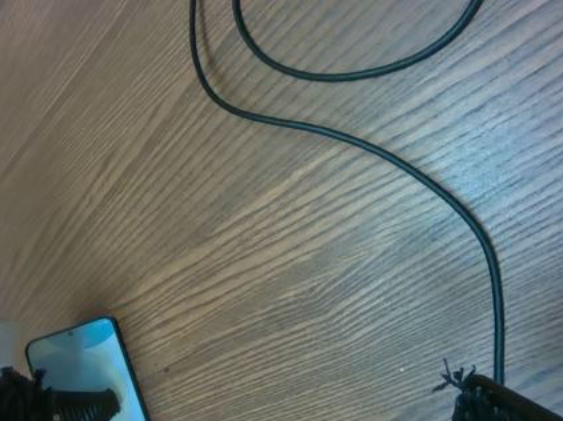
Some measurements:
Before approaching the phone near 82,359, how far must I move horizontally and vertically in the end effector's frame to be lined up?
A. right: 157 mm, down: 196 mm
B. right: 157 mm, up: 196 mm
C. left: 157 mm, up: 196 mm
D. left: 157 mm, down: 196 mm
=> D. left: 157 mm, down: 196 mm
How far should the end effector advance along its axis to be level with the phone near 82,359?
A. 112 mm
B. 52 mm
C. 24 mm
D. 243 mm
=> D. 243 mm
